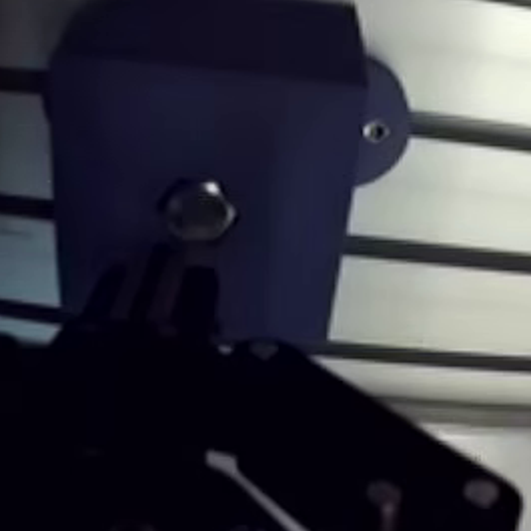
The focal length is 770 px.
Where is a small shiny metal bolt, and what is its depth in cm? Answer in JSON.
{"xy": [195, 205], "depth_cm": 18.5}
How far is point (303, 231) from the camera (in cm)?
19.0
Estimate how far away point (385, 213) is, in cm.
26.9
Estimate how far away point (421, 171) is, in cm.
26.0
